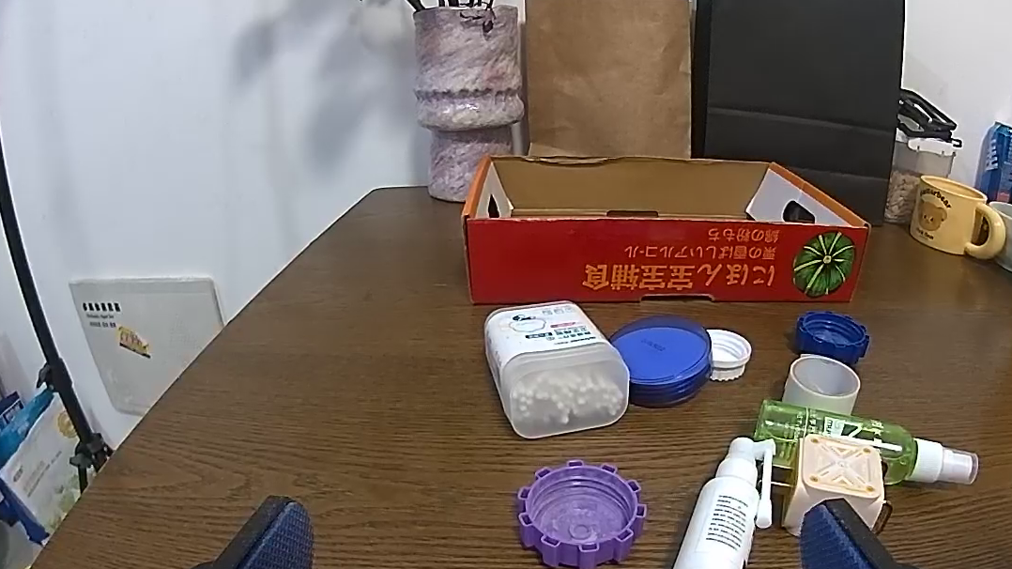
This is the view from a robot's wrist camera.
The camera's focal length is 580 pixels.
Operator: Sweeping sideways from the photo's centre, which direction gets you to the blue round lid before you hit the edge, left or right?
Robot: right
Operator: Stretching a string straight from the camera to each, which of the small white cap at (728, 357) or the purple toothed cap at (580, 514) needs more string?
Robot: the small white cap
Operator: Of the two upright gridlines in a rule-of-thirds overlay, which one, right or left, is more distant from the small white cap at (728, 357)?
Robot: left
